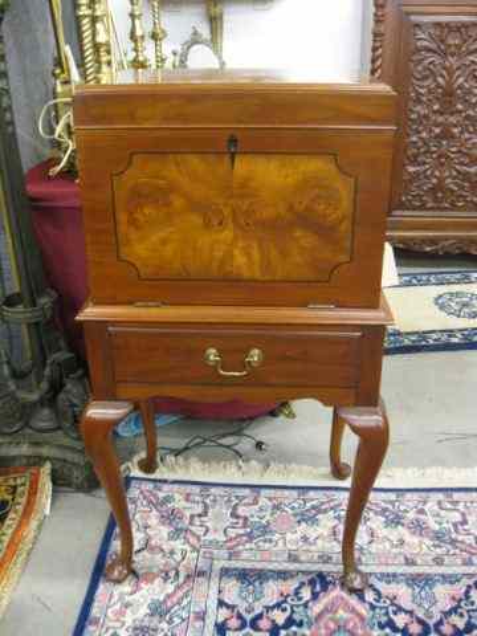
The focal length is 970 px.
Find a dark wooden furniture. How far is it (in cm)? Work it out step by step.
Location: (233, 259)
Edge pixels: (225, 72), (349, 584)
Size in the image = √((349 - 225)² + (584 - 72)²) = 527 px
Real size ≈ 87.1 cm
Distance from the camera = focal length · real size / size in the image = 970 · 87.1 / 527 = 160.3 cm
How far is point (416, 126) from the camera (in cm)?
325.9
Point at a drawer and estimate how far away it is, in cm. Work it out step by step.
Location: (236, 355)
Edge pixels: (111, 353), (358, 358)
Size in the image = √((358 - 111)² + (358 - 353)²) = 247 px
Real size ≈ 42.9 cm
Distance from the camera = focal length · real size / size in the image = 970 · 42.9 / 247 = 168.5 cm
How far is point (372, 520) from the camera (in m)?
2.091
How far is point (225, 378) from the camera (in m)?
1.721
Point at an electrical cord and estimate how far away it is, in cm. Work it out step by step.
Location: (216, 443)
Edge pixels: (159, 451), (264, 441)
Size in the image = √((264 - 159)² + (451 - 441)²) = 105 px
Real size ≈ 25.8 cm
Distance from the camera = focal length · real size / size in the image = 970 · 25.8 / 105 = 238.3 cm
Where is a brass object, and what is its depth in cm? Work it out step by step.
Location: (248, 362)
Edge pixels: (204, 361), (261, 362)
Size in the image = √((261 - 204)² + (362 - 361)²) = 57 px
Real size ≈ 9.9 cm
Distance from the camera = focal length · real size / size in the image = 970 · 9.9 / 57 = 168.5 cm
